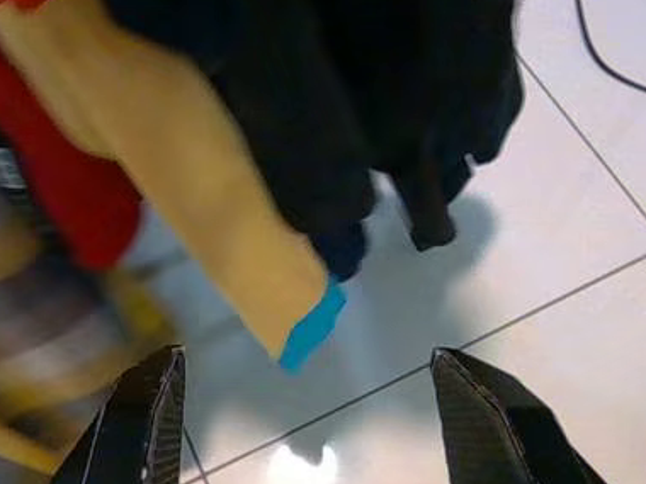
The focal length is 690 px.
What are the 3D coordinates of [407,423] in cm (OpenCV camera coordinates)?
(8.8, 19.3, 73.0)

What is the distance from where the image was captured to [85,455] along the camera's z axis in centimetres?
7.8

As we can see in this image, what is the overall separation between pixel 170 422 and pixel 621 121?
0.933 m

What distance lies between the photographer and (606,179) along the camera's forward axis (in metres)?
0.885

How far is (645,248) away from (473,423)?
0.831m

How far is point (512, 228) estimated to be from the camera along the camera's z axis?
850mm

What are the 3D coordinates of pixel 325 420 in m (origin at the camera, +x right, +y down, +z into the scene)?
(0.002, 0.190, 0.726)

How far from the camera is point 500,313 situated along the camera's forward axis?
31.51 inches

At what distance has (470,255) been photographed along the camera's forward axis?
83.1cm

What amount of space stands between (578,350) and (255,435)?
370 mm

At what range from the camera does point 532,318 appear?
80.1 centimetres

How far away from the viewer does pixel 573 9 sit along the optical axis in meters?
0.990

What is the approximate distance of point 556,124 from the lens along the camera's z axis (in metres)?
0.915

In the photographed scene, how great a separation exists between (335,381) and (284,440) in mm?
86

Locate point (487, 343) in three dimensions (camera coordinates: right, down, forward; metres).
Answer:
(0.181, 0.114, 0.782)

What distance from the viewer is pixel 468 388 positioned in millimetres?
98
